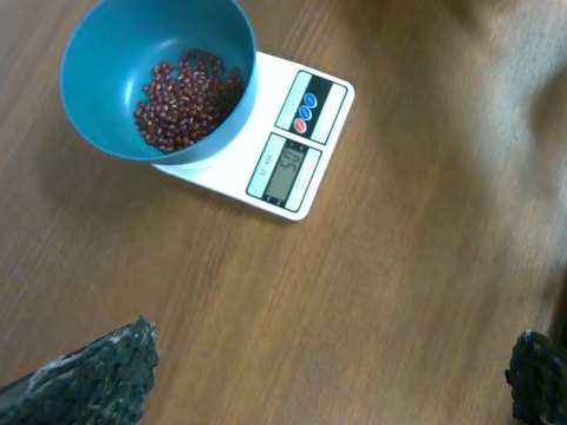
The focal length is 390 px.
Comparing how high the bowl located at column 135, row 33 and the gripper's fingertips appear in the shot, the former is higher.
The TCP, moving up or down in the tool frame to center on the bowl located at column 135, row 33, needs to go 2.6 inches up.
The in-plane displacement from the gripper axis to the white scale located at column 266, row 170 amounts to 2.8 inches left and 2.2 inches down.
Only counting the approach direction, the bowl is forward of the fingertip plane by 12.9 inches.
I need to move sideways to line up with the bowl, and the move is 7.7 inches left.
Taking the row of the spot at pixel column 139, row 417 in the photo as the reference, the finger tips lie above it.
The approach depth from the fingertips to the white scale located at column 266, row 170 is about 11.2 inches.
